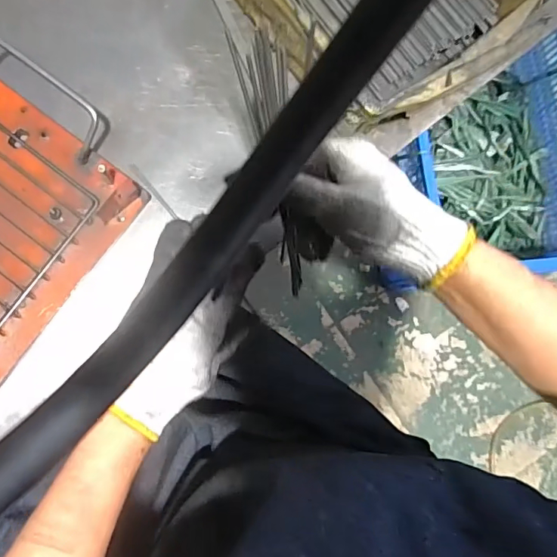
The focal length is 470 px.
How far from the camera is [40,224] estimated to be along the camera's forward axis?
38.3 centimetres

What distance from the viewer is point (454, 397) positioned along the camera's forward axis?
1.153 meters

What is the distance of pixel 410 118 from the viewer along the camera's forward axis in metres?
0.459

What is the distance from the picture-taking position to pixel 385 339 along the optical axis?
3.771 feet

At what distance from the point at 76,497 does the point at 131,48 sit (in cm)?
38.9

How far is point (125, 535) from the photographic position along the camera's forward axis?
19.37 inches

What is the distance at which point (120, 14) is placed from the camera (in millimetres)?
429

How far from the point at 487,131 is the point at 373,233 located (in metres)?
0.989

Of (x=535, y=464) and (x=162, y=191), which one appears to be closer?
(x=162, y=191)

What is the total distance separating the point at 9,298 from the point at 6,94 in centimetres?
18.6

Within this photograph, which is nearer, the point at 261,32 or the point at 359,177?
the point at 359,177

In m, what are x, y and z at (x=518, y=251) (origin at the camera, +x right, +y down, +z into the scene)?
(0.544, -0.065, 1.212)

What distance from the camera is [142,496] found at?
499mm

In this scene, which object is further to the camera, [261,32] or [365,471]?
[261,32]

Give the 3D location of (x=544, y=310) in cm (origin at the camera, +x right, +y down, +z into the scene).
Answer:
(16.5, 2.0, 33.5)

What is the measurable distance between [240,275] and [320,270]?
746 mm

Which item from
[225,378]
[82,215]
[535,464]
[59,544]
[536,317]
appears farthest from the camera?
[535,464]

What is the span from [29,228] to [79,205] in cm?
4.8

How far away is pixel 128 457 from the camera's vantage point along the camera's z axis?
0.344 meters

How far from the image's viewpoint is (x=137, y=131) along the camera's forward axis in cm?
41.9

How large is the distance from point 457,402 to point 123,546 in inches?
34.17

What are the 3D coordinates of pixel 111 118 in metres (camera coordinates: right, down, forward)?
(-0.157, -0.149, 0.414)

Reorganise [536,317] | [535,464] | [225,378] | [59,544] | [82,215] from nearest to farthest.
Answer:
1. [59,544]
2. [536,317]
3. [82,215]
4. [225,378]
5. [535,464]
